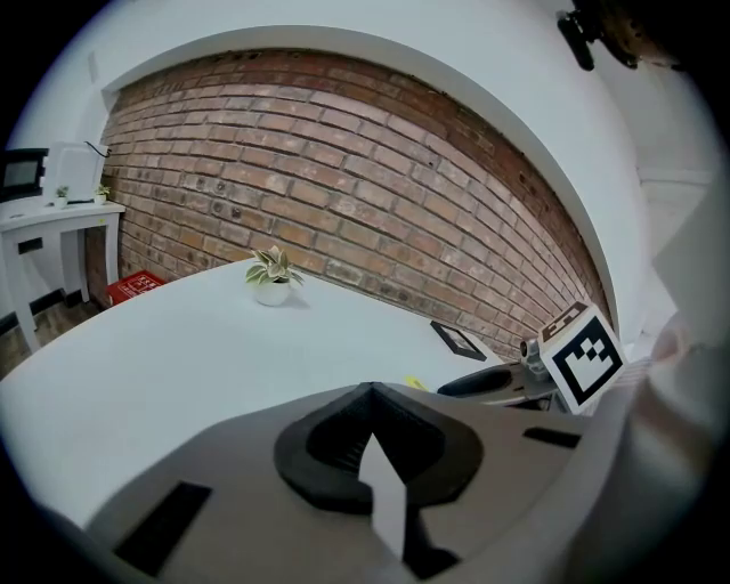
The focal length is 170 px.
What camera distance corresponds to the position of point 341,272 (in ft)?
1.60

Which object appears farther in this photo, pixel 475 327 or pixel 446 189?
pixel 475 327

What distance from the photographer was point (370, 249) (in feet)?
1.56

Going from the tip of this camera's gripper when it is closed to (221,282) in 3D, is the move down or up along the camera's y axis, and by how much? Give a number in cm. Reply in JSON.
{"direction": "up", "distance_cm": 7.4}

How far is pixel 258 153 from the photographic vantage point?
357 mm

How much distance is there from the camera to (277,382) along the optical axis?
14.5cm

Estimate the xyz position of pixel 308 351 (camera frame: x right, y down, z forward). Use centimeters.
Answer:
(-7.3, 7.3, 20.4)

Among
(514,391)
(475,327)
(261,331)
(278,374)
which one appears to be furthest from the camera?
(475,327)

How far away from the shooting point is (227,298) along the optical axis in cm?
22.0

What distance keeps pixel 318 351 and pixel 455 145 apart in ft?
2.13

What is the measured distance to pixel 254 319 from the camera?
0.21 m

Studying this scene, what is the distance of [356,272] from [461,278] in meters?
0.34

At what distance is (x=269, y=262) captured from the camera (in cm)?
23.1

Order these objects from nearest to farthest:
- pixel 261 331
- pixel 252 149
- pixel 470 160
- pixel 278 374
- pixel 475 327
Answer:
pixel 278 374 → pixel 261 331 → pixel 252 149 → pixel 470 160 → pixel 475 327

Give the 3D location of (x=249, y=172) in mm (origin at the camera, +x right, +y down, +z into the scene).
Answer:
(-334, -345, 372)

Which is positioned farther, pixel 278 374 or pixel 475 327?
pixel 475 327

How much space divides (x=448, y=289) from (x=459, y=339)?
0.17 m

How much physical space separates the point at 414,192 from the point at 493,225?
0.30m

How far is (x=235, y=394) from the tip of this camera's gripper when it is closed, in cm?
12.3

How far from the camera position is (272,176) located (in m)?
0.39

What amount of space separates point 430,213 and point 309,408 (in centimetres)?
52.5

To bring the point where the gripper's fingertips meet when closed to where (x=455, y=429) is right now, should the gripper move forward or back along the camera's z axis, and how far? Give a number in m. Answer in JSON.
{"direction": "back", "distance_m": 0.058}

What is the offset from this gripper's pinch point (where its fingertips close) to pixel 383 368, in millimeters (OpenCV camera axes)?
(16, 53, 121)

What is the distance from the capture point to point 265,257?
23.3 cm

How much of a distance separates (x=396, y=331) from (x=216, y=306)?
327mm

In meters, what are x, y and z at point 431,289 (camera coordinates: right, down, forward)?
(0.207, -0.016, 0.530)

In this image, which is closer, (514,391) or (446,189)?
(514,391)
